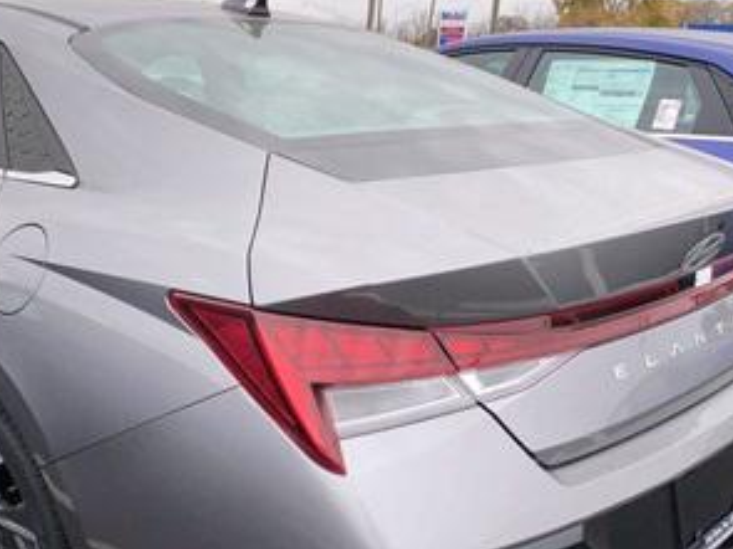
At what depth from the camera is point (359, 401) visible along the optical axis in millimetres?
1478

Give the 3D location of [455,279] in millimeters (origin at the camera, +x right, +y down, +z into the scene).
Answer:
(139, 11, 1533)

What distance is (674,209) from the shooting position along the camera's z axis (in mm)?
1957

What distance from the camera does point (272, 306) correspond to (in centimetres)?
148

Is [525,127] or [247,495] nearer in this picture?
[247,495]

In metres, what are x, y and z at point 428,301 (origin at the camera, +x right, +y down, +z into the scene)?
(0.10, 0.05, 1.51)

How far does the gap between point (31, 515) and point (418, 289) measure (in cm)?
104

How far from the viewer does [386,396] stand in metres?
1.49

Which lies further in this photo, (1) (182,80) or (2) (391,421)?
(1) (182,80)

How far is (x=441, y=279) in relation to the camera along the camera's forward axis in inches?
59.9

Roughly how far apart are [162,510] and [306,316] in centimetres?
45

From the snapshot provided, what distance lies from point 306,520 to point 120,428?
16.7 inches

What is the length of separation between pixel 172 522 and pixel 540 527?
0.62 m

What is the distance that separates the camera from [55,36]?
228 cm

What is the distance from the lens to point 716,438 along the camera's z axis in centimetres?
194

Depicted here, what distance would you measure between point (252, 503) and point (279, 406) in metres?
0.17

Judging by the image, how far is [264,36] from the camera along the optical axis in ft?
8.79

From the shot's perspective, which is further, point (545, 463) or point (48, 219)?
point (48, 219)

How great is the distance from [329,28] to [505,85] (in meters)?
0.60

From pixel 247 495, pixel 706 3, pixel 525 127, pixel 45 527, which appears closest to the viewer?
pixel 247 495

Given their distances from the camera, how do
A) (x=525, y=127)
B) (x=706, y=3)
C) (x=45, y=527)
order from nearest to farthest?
(x=45, y=527) < (x=525, y=127) < (x=706, y=3)

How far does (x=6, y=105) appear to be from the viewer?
87.7 inches

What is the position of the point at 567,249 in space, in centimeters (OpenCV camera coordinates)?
(34, -4, 167)
